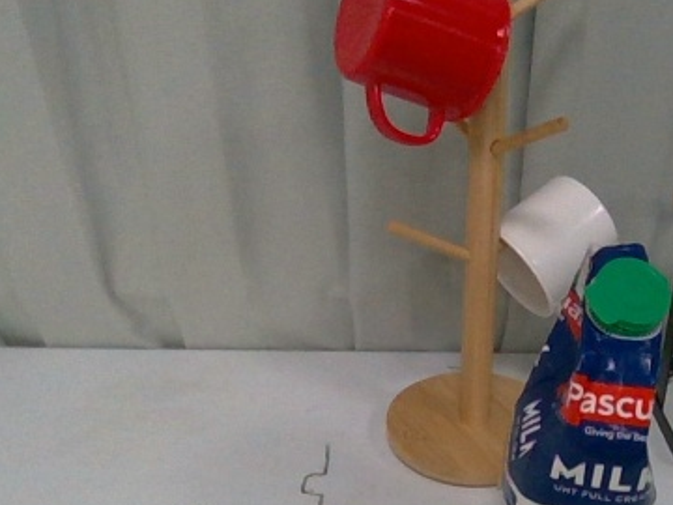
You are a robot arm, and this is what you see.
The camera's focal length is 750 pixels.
Query: Which direction, right or left, would you tug the green cap at (x=630, y=294) to get it nearer the middle of the image?
Result: left
Query: If you covered the left half of this photo with your hand, would most of the green cap at (x=630, y=294) still be visible?
Result: yes
